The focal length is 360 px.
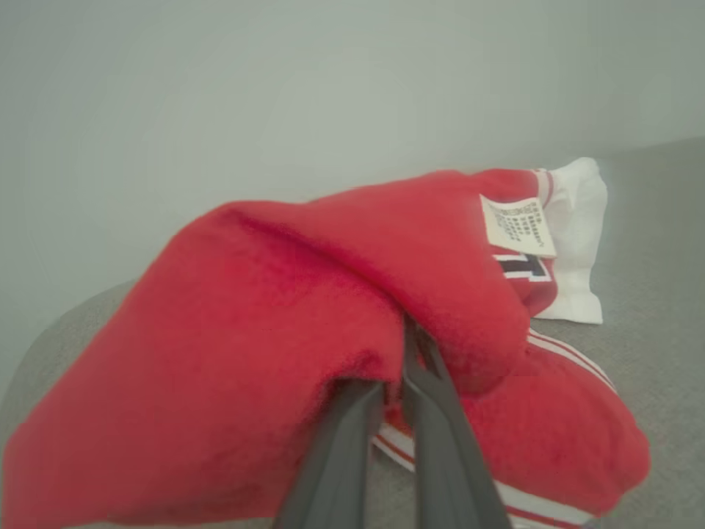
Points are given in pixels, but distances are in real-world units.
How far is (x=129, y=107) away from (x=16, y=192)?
13.6 cm

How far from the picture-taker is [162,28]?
0.35 m

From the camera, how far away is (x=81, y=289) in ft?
1.46

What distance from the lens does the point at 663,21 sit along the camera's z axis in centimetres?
53.3

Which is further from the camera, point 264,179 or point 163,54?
point 264,179

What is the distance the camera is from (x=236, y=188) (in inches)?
18.08

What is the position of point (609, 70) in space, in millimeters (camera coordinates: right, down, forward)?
(411, -314, 553)

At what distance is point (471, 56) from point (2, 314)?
0.65 meters

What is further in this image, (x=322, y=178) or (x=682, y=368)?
(x=322, y=178)

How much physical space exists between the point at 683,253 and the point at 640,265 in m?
0.04

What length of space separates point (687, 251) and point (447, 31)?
375mm

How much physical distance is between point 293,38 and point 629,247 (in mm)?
374

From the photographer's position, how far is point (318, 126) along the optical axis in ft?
1.51

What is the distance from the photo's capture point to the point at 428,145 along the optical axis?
1.776 ft

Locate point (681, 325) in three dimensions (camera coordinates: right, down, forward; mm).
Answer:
(178, 33, 174)

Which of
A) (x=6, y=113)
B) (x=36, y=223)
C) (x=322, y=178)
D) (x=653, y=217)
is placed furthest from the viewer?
(x=322, y=178)

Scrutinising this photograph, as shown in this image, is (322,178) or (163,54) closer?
(163,54)

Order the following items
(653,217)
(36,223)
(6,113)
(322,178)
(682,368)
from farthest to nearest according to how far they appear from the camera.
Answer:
(322,178) → (36,223) → (6,113) → (653,217) → (682,368)

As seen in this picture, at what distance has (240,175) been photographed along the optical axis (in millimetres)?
453

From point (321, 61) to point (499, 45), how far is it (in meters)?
0.25

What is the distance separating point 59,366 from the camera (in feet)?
0.75

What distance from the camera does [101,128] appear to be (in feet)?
1.22

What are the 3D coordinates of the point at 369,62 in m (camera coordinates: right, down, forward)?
(0.020, -0.237, 0.439)
